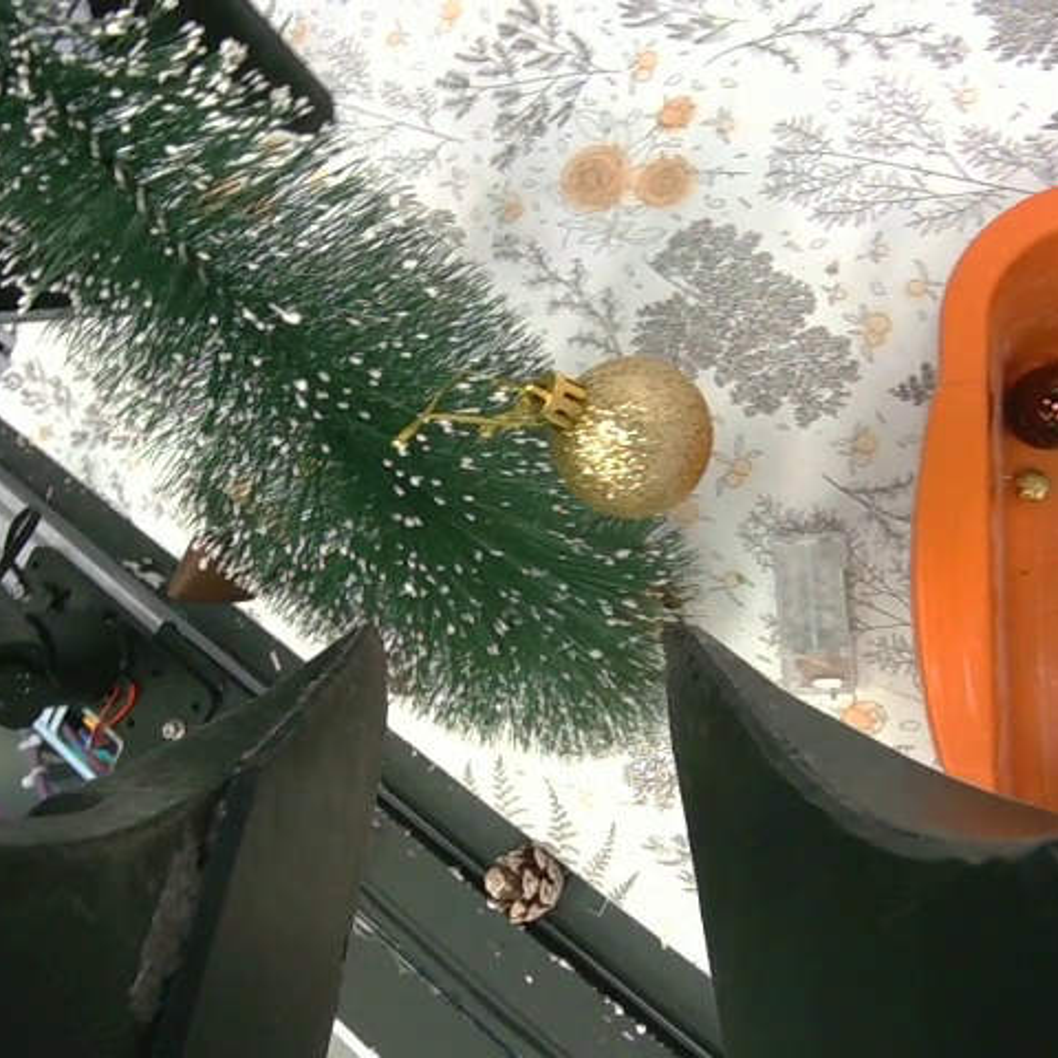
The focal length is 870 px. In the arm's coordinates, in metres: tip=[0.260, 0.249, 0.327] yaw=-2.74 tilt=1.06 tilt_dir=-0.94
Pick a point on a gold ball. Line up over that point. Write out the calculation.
Gold ball: pixel (631, 437)
Spot straight below the gripper: (766, 660)
Offset right in the image ≈ 0.009 m (measured parallel to the ground, though from here the point appears left of the landing spot)
Offset up in the image ≈ 0.047 m
Image right, in the arm's axes = (cos(yaw), sin(yaw)) = (cos(-2.74), sin(-2.74)) = (-0.920, -0.391)
Image up, in the arm's axes = (-sin(yaw), cos(yaw)) = (0.391, -0.920)
Move = offset right × image right + offset up × image up = 0.009 × (-0.920, -0.391) + 0.047 × (0.391, -0.920) = (0.010, -0.047) m
Goal = tip + move = (0.260, 0.249) + (0.010, -0.047) = (0.270, 0.202) m
Length of the move = √(0.010² + (-0.047)²) = 0.048 m
Lined up to begin with (within 0.02 m)? 0.048 ≥ 0.02, so no
